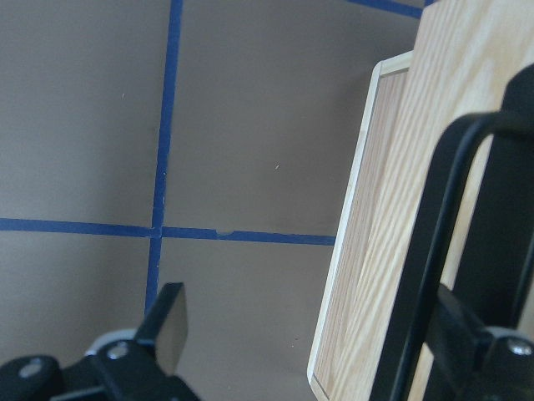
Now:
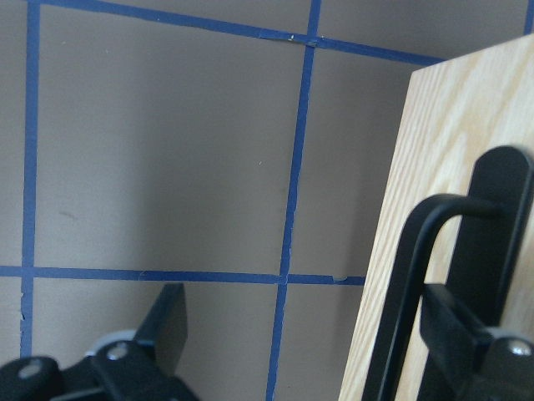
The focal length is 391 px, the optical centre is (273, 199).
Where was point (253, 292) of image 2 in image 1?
[120, 246]
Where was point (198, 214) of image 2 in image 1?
[48, 152]
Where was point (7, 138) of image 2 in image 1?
out of view
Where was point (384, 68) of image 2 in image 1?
out of view
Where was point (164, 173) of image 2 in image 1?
[4, 102]
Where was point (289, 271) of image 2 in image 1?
[163, 224]
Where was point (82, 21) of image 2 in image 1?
out of view
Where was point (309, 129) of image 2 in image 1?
[183, 59]
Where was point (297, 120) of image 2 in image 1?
[168, 48]
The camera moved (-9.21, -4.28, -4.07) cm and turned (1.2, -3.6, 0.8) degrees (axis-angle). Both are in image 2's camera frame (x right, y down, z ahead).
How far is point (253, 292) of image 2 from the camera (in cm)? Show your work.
Match in image 1: (120, 246)
Lens distortion: small
Without the rotation = (120, 246) rotated by (-1.2, 3.6, -0.8) degrees = (148, 255)
Parallax in x = 148 − 253 = -105 px
Pixels from centre = 148 − 273 = -125 px
Depth = (focal length × move right − pixels from centre × move ahead) ÷ parallax = (391 × (-9.21) − (-125) × (-4.07)) ÷ (-105) = (-3601.11 − 508.75) ÷ (-105) = -4109.86 ÷ (-105) = 39.1 cm
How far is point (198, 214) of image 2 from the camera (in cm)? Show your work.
Match in image 1: (48, 152)
Lens distortion: small
Without the rotation = (48, 152) rotated by (-1.2, 3.6, -0.8) degrees = (79, 165)
Parallax in x = 79 − 198 = -119 px
Pixels from centre = 79 − 273 = -194 px
Depth = (focal length × move right − pixels from centre × move ahead) ÷ parallax = (391 × (-9.21) − (-194) × (-4.07)) ÷ (-119) = (-3601.11 − 789.58) ÷ (-119) = -4390.69 ÷ (-119) = 36.9 cm
